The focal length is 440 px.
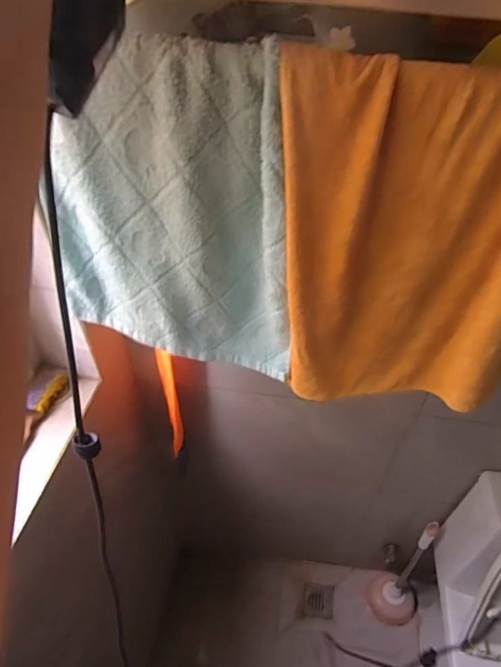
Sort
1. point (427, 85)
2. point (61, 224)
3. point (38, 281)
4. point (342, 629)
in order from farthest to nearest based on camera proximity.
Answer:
point (342, 629), point (38, 281), point (61, 224), point (427, 85)

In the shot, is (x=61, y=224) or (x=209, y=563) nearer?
(x=61, y=224)

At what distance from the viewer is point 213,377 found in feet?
2.846

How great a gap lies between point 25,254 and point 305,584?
151.5 cm

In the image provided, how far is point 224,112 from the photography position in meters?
0.397

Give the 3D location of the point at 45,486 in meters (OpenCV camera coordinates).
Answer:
(-0.288, 0.219, 0.620)

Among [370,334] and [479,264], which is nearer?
[479,264]

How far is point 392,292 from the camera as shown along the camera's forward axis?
48.1cm

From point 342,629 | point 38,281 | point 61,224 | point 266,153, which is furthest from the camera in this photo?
point 342,629

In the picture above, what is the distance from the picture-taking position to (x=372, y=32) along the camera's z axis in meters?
0.452

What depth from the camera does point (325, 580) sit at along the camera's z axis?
4.548 feet

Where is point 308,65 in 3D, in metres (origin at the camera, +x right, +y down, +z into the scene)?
(0.047, -0.204, 0.357)

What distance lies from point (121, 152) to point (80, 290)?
196 mm

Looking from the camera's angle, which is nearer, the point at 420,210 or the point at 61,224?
the point at 420,210

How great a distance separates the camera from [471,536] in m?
0.935

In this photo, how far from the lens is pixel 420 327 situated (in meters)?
0.513

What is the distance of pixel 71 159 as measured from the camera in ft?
1.444

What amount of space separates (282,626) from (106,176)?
1476mm

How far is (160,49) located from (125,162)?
0.102m

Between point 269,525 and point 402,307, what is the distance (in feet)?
3.991

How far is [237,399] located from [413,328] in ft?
1.545

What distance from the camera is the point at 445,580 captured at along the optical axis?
104.6 cm

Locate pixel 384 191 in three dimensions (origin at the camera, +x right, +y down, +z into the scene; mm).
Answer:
(125, -130, 412)
